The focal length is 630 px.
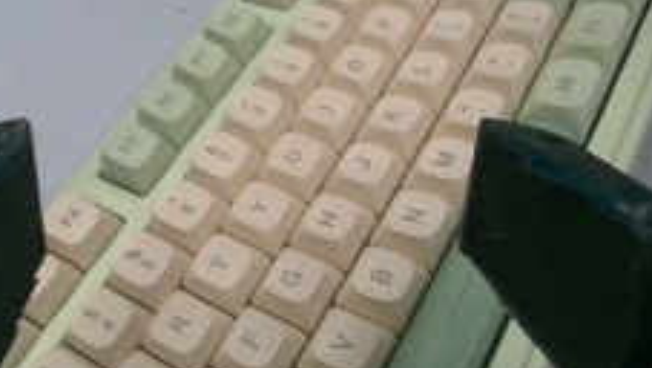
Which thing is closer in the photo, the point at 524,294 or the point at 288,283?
the point at 524,294

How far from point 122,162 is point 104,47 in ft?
0.393

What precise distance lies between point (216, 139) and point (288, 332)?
0.062 meters

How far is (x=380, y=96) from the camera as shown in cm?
19.3

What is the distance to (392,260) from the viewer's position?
0.508 feet

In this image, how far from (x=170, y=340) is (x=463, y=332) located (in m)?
0.068

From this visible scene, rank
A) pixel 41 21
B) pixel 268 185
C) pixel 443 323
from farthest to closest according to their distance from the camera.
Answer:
pixel 41 21 > pixel 268 185 > pixel 443 323

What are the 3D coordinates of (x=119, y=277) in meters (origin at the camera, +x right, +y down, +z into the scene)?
(-0.054, 0.024, 0.157)

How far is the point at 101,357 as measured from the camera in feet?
0.484

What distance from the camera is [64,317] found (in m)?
0.157

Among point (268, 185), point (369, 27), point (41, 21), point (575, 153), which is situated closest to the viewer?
point (575, 153)

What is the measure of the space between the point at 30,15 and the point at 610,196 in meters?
0.300

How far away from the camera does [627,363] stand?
8.2cm

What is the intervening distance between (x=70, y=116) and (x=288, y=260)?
144 millimetres

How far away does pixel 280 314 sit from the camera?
6.00 inches

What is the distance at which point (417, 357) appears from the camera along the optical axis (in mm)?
141

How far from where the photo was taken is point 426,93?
186 mm

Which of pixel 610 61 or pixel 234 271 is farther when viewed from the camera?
pixel 610 61

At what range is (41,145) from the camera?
0.244m

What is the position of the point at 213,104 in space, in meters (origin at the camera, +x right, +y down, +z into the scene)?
(-0.036, -0.025, 0.195)

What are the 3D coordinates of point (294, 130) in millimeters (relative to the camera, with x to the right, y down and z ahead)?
(-10, -15, 184)

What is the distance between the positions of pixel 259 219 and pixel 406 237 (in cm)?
3.8

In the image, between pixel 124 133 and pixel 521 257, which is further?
pixel 124 133
